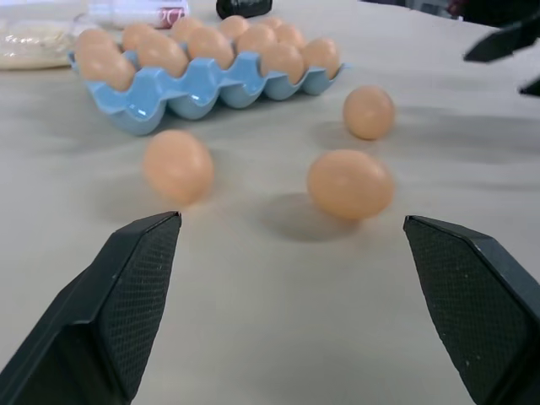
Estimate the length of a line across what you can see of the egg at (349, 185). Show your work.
Real size ≈ 4.9 cm
Edge pixels: (307, 185), (393, 185)
Apparent size = 393 − 307 = 86 px
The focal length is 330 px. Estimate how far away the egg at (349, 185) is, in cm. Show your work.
Depth = focal length × real size ÷ apparent size = 330 × 4.9 ÷ 86 = 18.8 cm
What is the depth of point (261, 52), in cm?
30.2
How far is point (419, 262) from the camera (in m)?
0.10
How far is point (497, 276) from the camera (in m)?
0.07
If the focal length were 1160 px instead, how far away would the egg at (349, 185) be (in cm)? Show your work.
Depth = focal length × real size ÷ apparent size = 1160 × 4.9 ÷ 86 = 66.1 cm
